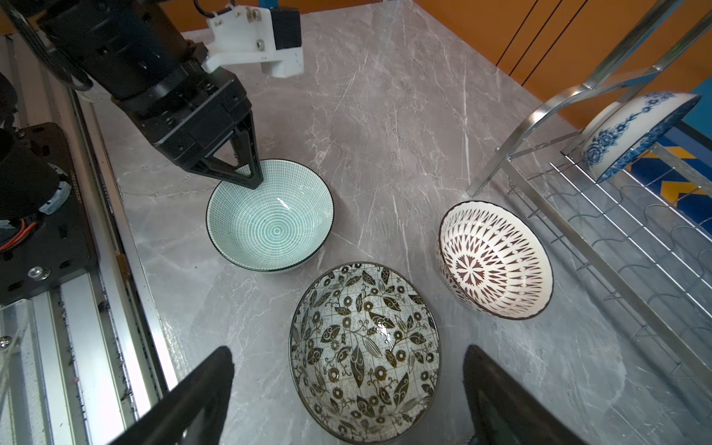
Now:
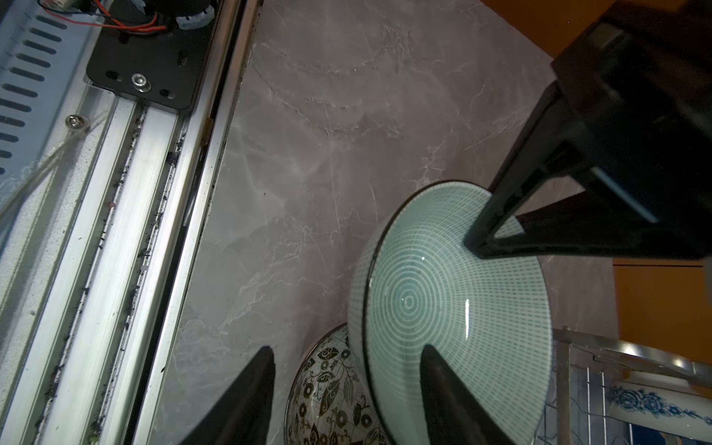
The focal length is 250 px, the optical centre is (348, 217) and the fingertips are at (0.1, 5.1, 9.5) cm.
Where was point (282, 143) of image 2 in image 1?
[185, 222]
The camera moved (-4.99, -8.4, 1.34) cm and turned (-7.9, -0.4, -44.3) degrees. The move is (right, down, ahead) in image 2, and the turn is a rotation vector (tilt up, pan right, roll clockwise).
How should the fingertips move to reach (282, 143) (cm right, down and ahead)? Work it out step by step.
In image 1: (185, 222)
Lens distortion: small, but non-square pixels can throw off triangulation
Depth ≈ 25.2 cm
Right of the camera ≈ -6.7 cm
Down from the camera ≈ -7.0 cm
From the fingertips = (right, down, depth) − fingertips = (-6.7, -7.0, 25.2) − (0.1, 5.1, 9.5) = (-6.8, -12.1, 15.7) cm
Is that point where the fingertips would close? no
